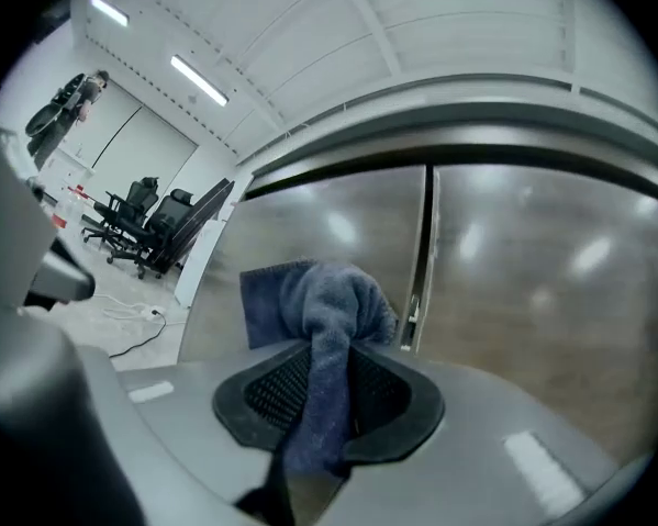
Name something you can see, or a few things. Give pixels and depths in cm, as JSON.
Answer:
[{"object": "blue cloth", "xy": [319, 299], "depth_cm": 10.0}]

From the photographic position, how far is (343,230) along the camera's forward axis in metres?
0.14

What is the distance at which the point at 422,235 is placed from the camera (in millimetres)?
104

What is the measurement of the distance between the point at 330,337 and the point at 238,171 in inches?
155.61

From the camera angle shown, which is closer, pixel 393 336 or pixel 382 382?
pixel 382 382

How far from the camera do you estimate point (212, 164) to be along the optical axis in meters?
2.67

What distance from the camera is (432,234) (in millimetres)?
98

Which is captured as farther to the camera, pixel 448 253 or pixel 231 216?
pixel 231 216

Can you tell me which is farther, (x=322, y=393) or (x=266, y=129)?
(x=266, y=129)

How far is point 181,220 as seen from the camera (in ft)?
5.45

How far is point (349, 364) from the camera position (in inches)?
3.57

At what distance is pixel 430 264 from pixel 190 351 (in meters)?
0.38

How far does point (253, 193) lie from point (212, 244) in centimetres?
133.4

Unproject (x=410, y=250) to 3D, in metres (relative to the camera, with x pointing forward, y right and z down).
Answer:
(0.105, 0.055, -0.008)

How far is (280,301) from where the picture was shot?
118mm

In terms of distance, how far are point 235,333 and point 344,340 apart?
15.0 cm

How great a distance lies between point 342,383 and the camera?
0.279 feet

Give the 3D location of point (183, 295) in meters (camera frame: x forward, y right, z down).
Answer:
(1.146, -1.249, 0.287)
